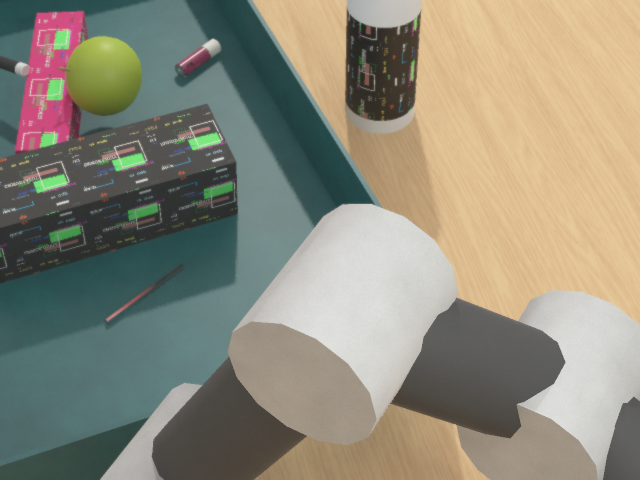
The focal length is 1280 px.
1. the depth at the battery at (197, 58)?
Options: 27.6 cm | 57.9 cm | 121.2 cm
121.2 cm
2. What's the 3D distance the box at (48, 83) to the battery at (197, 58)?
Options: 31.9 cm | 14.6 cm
14.6 cm
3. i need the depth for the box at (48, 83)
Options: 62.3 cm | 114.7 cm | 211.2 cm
114.7 cm
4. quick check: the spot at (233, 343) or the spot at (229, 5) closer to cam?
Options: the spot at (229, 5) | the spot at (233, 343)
the spot at (233, 343)
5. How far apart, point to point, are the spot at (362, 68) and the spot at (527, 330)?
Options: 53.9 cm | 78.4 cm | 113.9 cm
53.9 cm
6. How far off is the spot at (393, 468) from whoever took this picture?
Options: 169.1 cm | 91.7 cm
91.7 cm
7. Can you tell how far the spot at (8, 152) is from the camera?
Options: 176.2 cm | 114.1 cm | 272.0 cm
114.1 cm
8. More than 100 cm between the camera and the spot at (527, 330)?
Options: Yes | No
No
